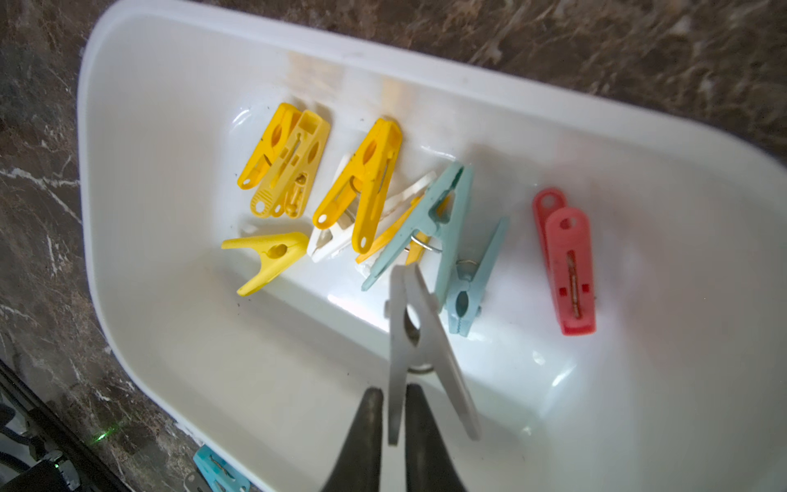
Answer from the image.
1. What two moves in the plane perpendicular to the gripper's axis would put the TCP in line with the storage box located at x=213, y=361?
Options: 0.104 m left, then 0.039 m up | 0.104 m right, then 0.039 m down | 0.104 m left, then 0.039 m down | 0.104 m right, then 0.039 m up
0.104 m left, then 0.039 m down
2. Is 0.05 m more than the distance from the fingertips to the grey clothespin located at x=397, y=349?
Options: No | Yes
Yes
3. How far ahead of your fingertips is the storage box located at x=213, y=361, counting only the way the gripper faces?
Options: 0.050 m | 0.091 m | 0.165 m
0.050 m
